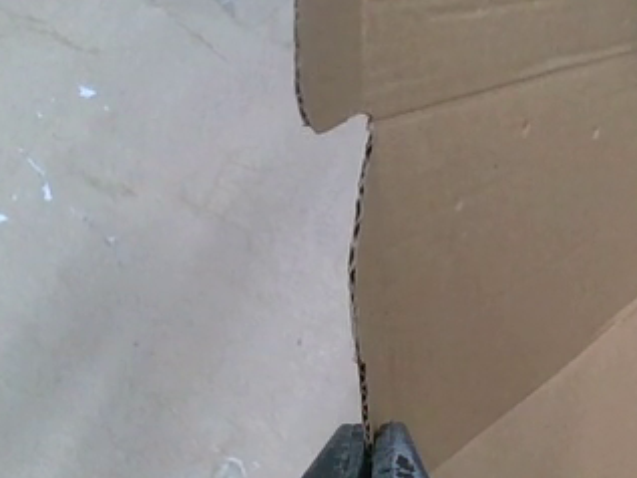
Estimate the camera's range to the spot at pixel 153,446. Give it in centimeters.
I'd estimate 29.1 centimeters.
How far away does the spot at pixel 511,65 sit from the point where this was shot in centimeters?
17.9 centimeters from the camera.
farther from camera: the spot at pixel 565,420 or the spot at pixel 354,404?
My answer is the spot at pixel 354,404.
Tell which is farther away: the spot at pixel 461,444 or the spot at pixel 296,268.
It's the spot at pixel 296,268.
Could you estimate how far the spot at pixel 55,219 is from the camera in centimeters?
34.1 centimeters or so.
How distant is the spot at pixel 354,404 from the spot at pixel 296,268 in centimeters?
They're about 6.4 centimeters apart.
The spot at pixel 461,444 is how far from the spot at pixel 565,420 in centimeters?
The distance is about 5.2 centimeters.
